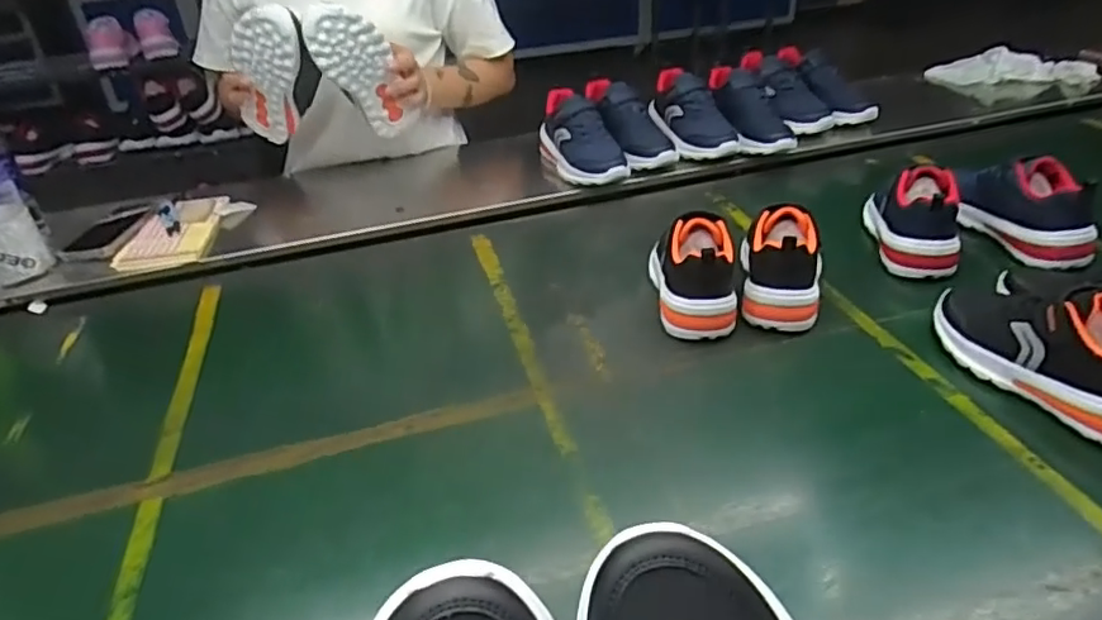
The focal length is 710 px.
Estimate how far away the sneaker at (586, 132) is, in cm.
105.1
